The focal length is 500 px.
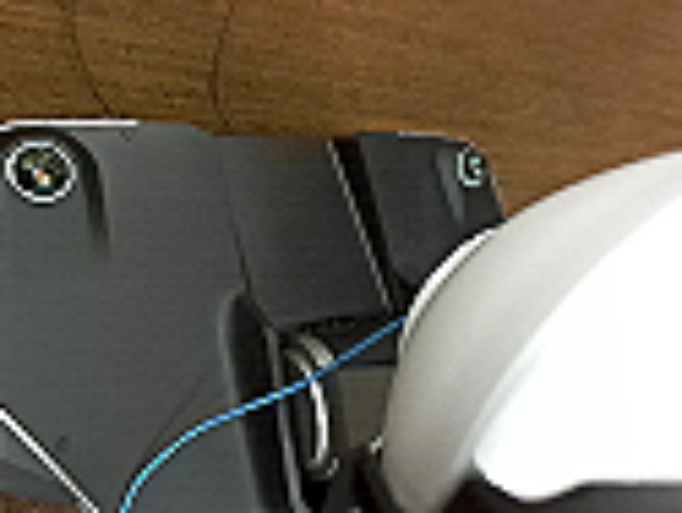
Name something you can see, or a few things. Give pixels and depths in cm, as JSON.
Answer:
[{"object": "white bowl", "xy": [619, 341], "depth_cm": 10.8}]

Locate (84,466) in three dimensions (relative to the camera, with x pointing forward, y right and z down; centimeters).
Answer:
(38.3, -20.5, 16.8)

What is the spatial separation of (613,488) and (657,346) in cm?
3.1

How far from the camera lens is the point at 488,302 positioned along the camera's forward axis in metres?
0.127

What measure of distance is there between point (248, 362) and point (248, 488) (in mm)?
114

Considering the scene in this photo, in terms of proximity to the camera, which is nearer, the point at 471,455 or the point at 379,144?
the point at 471,455

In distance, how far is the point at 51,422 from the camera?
383 mm

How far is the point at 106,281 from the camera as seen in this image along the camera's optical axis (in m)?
0.434

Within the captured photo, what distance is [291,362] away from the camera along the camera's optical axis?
43.3cm

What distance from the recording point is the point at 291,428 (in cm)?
43.3

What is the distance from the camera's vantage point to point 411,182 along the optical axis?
0.663 m

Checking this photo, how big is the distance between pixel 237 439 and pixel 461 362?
14.74 inches

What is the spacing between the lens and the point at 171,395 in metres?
0.427

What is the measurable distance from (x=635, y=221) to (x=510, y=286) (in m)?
0.030

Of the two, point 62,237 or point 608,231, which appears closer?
point 608,231

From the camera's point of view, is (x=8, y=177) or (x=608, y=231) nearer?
(x=608, y=231)

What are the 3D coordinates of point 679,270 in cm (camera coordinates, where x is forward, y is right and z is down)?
(10.8, 7.1, 0.3)

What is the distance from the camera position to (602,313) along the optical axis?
0.354 ft
